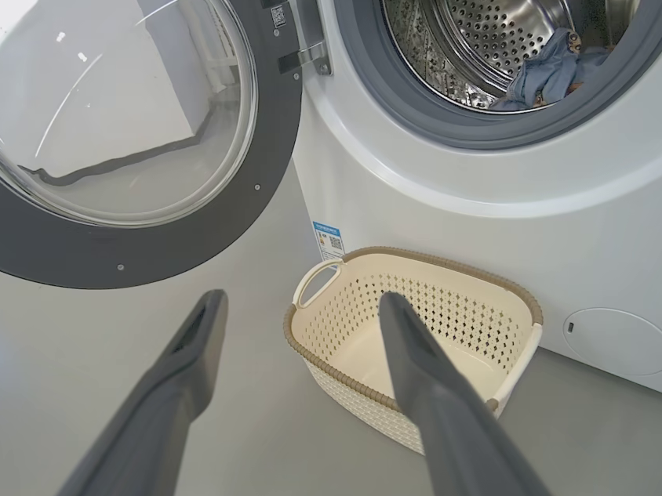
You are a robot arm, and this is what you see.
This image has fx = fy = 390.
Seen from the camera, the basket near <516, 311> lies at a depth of 48 cm.
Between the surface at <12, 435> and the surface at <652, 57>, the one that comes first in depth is the surface at <652, 57>.
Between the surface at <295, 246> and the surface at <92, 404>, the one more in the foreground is the surface at <92, 404>.
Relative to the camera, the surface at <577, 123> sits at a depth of 37 cm.
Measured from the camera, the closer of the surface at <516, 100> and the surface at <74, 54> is the surface at <74, 54>.
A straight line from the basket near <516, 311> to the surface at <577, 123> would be 22 cm long.
